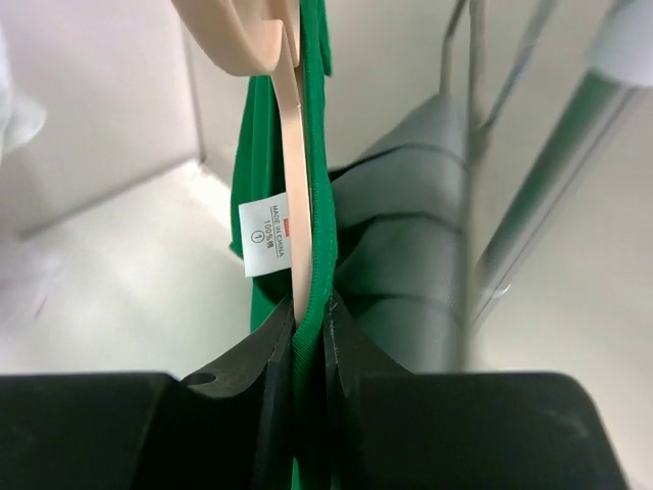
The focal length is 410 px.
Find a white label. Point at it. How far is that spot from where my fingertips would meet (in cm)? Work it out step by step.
Where the fingertips would meet: at (314, 300), depth ≈ 14.9 cm
White label: at (263, 218), depth ≈ 14.7 cm
Forward = object depth − fingertip depth = 14.7 − 14.9 = -0.2 cm
Right of the fingertips ≈ -1.8 cm
Down from the fingertips ≈ -3.0 cm
Total distance = √(forward² + right² + down²) = √((-0.2)² + (-1.8)² + (-3.0)²) = 3.5 cm
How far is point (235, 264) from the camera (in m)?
0.73
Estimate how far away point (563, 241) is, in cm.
40.6
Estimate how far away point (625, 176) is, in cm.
33.5
